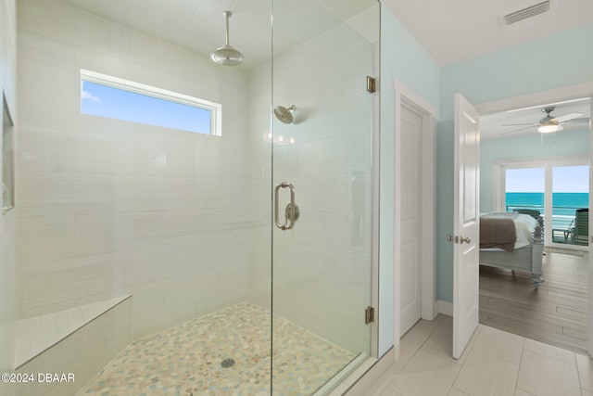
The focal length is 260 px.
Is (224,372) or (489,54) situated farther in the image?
(489,54)

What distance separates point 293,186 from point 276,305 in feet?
2.45

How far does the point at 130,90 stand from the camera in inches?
68.4

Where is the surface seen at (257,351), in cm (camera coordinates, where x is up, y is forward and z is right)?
(-116, 200, -30)

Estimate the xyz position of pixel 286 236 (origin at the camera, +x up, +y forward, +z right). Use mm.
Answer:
(-234, 1618, -60)

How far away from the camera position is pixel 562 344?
7.03ft

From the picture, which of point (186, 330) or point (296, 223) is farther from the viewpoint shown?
point (186, 330)

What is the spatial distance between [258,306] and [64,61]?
86.2 inches

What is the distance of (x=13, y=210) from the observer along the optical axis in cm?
123

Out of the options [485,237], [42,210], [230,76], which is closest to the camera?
[42,210]

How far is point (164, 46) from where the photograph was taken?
1839 millimetres

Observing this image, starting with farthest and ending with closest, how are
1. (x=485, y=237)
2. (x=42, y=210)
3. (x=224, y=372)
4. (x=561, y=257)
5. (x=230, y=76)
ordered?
(x=561, y=257) → (x=485, y=237) → (x=230, y=76) → (x=224, y=372) → (x=42, y=210)

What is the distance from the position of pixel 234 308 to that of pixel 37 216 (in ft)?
5.04

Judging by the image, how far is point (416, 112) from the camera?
2514 mm

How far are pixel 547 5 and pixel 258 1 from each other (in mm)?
2000

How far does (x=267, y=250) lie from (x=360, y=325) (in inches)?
34.5

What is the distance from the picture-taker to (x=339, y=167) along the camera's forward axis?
1.79 metres

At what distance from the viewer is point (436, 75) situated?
9.01 feet

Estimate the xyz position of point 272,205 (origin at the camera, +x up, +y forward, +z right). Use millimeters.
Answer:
(-47, 1659, -149)

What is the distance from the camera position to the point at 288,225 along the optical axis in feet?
5.32

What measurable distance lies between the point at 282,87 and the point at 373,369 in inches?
77.1

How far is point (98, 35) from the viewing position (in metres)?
1.61

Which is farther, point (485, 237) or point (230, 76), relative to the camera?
point (485, 237)
